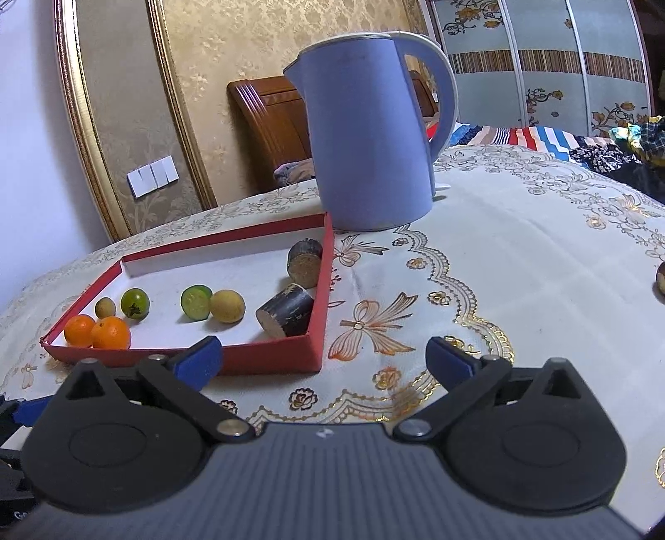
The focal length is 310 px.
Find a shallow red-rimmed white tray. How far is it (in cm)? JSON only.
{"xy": [245, 259], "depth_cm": 35.5}
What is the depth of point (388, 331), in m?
0.21
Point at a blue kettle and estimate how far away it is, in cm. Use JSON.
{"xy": [373, 152], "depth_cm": 32.6}
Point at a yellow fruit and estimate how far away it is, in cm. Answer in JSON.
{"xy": [227, 304], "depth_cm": 24.5}
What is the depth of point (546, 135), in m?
1.42
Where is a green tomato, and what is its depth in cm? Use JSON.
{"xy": [135, 302], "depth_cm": 28.3}
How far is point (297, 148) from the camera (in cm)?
124.4
